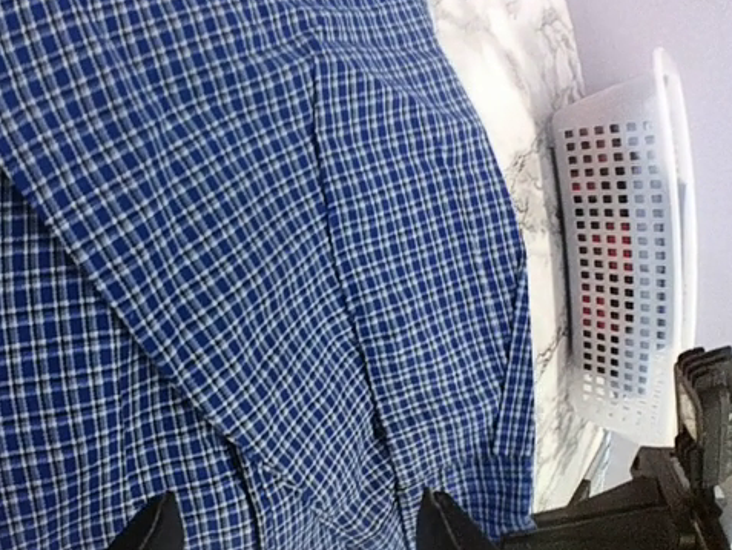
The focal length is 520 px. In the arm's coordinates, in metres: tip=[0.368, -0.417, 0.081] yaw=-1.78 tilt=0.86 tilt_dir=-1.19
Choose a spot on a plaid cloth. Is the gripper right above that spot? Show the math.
Plaid cloth: at (154, 218)
Spot straight below the gripper: (144, 438)
Error right in the image: about 0.003 m
Error up in the image: about 0.063 m
Image right, in the arm's axes = (cos(yaw), sin(yaw)) = (cos(-1.78), sin(-1.78)) = (-0.208, -0.978)
Image up, in the arm's axes = (-sin(yaw), cos(yaw)) = (0.978, -0.208)
Move = error right * image right + error up * image up = 0.003 * (-0.208, -0.978) + 0.063 * (0.978, -0.208) = (0.061, -0.016) m
New position = tip + move = (0.368, -0.417) + (0.061, -0.016) = (0.429, -0.433) m
Distance to move = sqrt(0.061^2 + (-0.016)^2) = 0.063 m
Lined up (within 0.02 m)? 0.063 >= 0.02, so no
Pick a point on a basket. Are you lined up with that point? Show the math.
Basket: at (620, 140)
Spot straight below the gripper: (144, 438)
Error right in the image: about 0.330 m
Error up in the image: about 0.130 m
Image right, in the arm's axes = (cos(yaw), sin(yaw)) = (cos(-1.78), sin(-1.78)) = (-0.208, -0.978)
Image up, in the arm's axes = (-sin(yaw), cos(yaw)) = (0.978, -0.208)
Move = error right * image right + error up * image up = 0.330 * (-0.208, -0.978) + 0.130 * (0.978, -0.208) = (0.058, -0.350) m
New position = tip + move = (0.368, -0.417) + (0.058, -0.350) = (0.426, -0.767) m
Distance to move = sqrt(0.058^2 + (-0.350)^2) = 0.355 m
Lined up (within 0.02 m)? 0.355 >= 0.02, so no
